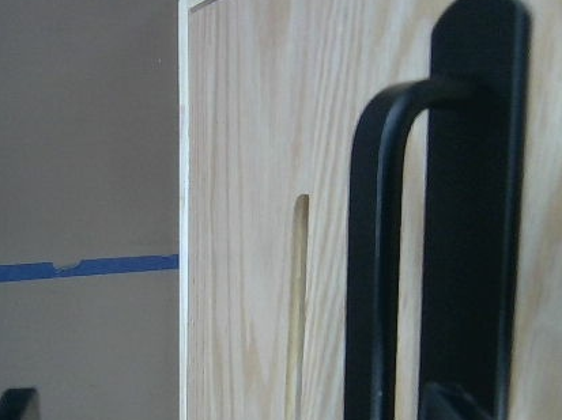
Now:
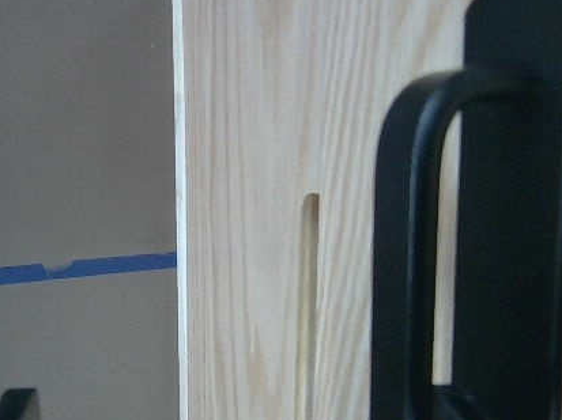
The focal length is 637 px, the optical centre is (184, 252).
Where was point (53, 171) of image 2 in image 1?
[64, 176]
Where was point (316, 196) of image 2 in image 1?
[306, 196]
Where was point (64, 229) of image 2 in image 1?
[73, 229]
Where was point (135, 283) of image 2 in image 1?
[138, 282]
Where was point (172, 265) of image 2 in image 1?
[173, 266]
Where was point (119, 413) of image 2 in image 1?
[121, 407]
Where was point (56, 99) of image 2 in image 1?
[68, 109]
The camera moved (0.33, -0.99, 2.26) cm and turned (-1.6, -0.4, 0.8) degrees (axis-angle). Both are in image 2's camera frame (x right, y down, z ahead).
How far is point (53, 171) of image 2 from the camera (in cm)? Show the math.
Match in image 1: (64, 176)
Lens distortion: small
Without the rotation = (64, 176) rotated by (1.6, 0.4, -0.8) degrees = (67, 160)
Parallax in x = 67 - 53 = 14 px
Pixels from centre = 67 - 184 = -117 px
Depth = (focal length * move right - pixels from centre * move ahead) / parallax = (637 * 0.33 - (-117) * 2.26) / 14 = (210.21 - (-264.42)) / 14 = 474.63 / 14 = 33.9 cm
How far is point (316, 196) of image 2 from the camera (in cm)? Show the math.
Match in image 1: (306, 196)
Lens distortion: small
Without the rotation = (306, 196) rotated by (1.6, 0.4, -0.8) degrees = (310, 176)
Parallax in y = 176 - 196 = -20 px
Pixels from centre = 176 - 252 = -76 px
Depth = (focal length * move down - pixels from centre * move ahead) / parallax = (637 * (-0.99) - (-76) * 2.26) / (-20) = (-630.63 - (-171.76)) / (-20) = -458.87 / (-20) = 22.9 cm
